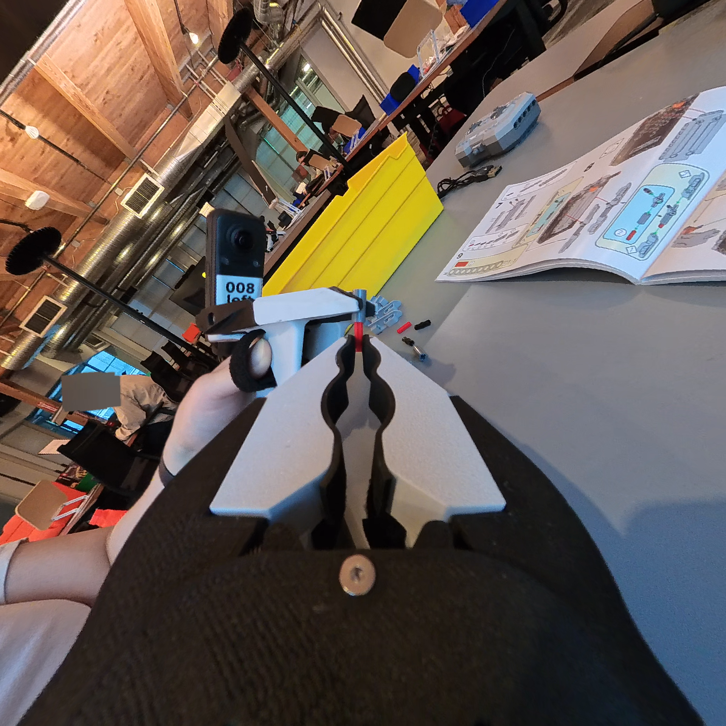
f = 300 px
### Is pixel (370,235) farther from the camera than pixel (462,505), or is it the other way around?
Pixel (370,235).

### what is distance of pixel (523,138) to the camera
Roughly 36.2 cm.

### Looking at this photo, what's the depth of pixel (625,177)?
Roughly 17.8 cm.

